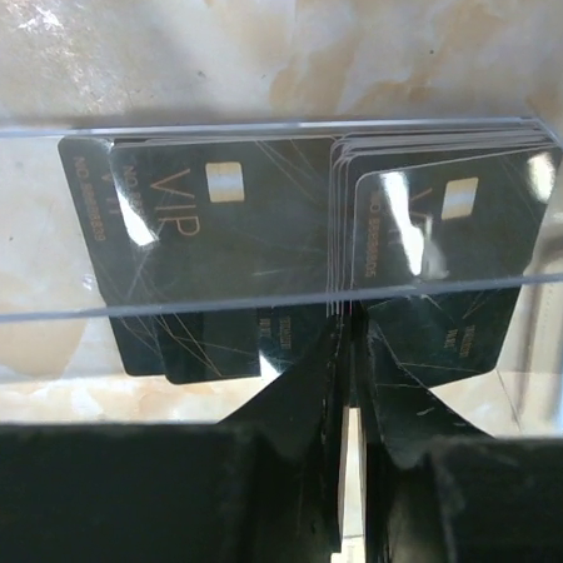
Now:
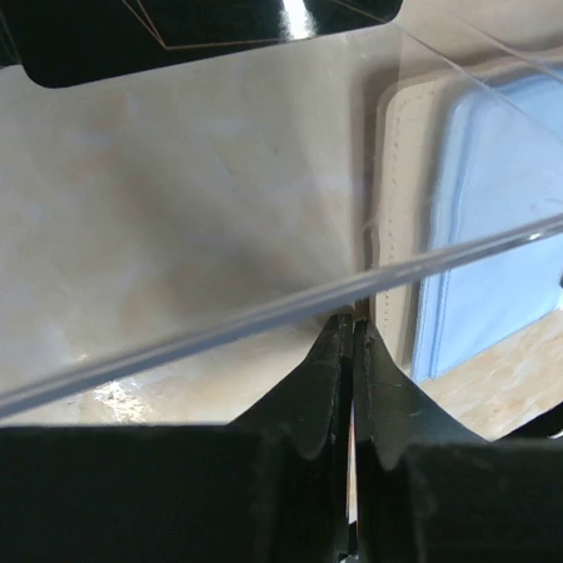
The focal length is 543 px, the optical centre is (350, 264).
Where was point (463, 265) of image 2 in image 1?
out of view
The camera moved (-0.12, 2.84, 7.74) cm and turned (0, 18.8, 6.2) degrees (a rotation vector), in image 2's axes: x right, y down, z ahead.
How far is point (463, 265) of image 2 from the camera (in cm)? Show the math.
Match in image 1: out of view, so can't triangulate
Estimated depth ≈ 15.3 cm
